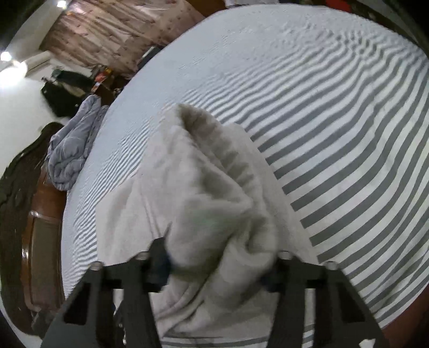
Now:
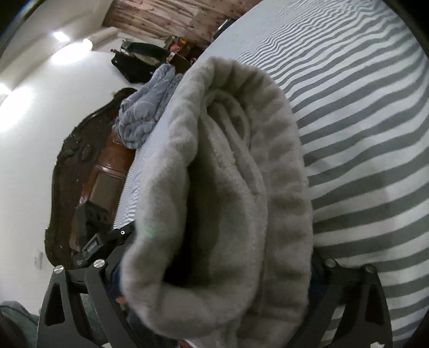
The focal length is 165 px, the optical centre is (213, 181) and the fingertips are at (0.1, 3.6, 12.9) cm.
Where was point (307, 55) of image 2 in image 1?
[256, 86]
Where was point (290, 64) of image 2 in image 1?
[240, 95]
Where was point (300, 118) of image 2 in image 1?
[263, 142]
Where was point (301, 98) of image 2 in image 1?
[260, 125]
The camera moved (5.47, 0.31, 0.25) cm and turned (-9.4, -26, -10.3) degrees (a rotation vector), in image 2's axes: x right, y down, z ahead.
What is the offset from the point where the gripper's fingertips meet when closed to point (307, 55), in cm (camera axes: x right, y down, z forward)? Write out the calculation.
In image 1: (256, 86)
Lens distortion: too large to triangulate
Depth ≈ 12.1 cm
Right of the camera ≈ 10.6 cm
Down from the camera ≈ -14.2 cm
From the fingertips = (right, down, depth) - fingertips = (10.6, -14.2, 12.1) - (0.1, 3.6, 12.9) = (10.5, -17.8, -0.8) cm
Would the fingertips close on that exact spot? no
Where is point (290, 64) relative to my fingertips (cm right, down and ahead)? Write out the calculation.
In image 1: (240, 95)
Lens distortion: too large to triangulate
Depth ≈ 14.2 cm
Right of the camera ≈ 9.1 cm
Down from the camera ≈ -13.8 cm
From the fingertips = (right, down, depth) - fingertips = (9.1, -13.8, 14.2) - (0.1, 3.6, 12.9) = (9.0, -17.4, 1.3) cm
Would the fingertips close on that exact spot? no
